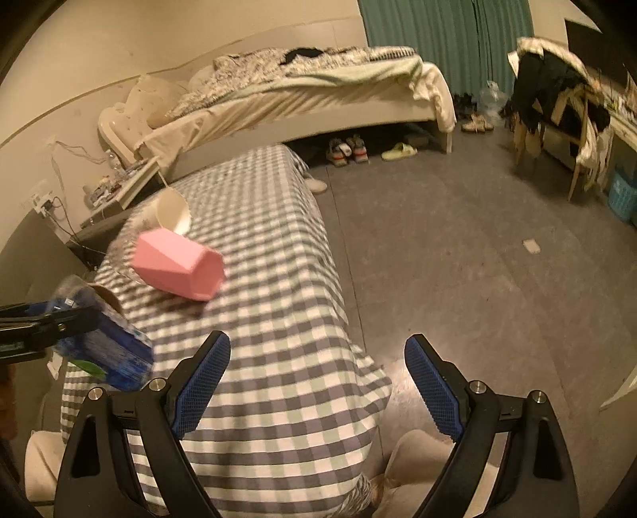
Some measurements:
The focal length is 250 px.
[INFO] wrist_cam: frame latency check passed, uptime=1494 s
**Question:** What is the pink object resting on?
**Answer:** A checkered cloth

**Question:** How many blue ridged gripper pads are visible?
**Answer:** There are two blue ridged gripper pads.

**Question:** quick check: the spot at 213,187 or the bed near 318,87 closer to cam?
**Answer:** The spot at 213,187

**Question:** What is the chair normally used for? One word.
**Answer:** Sitting

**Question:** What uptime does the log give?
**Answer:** The log gives an uptime of 1494 s.

